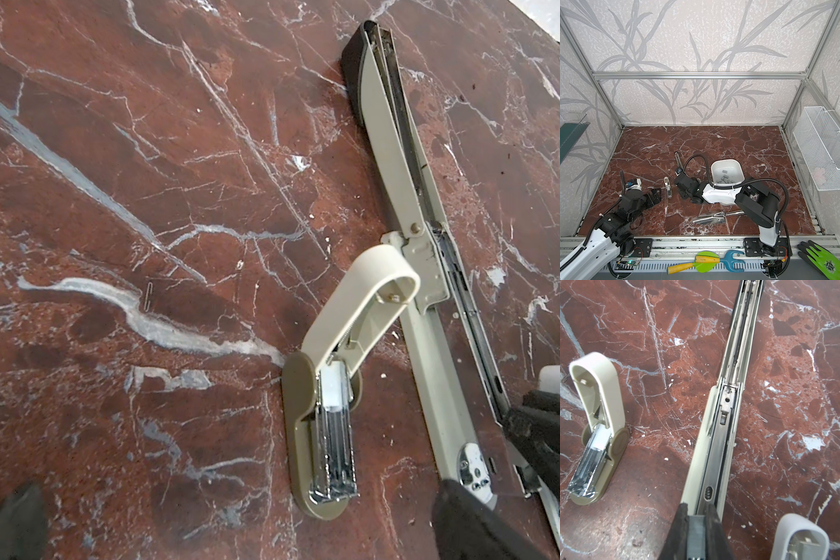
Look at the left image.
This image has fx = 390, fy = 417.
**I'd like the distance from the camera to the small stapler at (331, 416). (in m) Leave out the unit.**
0.174

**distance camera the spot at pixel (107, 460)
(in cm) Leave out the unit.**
14.1

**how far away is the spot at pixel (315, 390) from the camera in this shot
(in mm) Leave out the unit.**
171

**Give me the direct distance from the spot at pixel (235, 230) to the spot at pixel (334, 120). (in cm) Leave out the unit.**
11.7

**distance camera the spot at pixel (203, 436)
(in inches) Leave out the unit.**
6.4

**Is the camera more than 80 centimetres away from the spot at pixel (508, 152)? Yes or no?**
no

